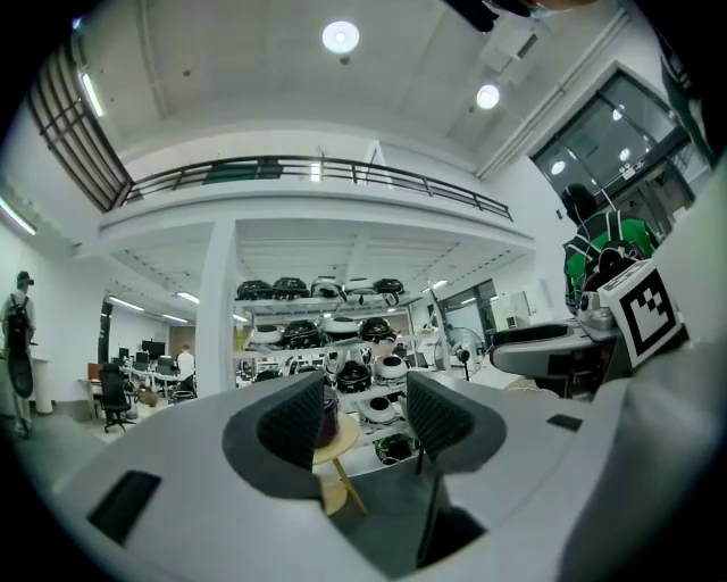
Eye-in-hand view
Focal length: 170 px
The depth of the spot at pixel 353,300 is 1.45 m.
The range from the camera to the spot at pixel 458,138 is 3.41 m.
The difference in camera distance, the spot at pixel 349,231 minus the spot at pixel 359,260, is -0.99 m.
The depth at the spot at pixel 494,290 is 4.24 m.
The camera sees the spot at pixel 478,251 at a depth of 3.31 m.
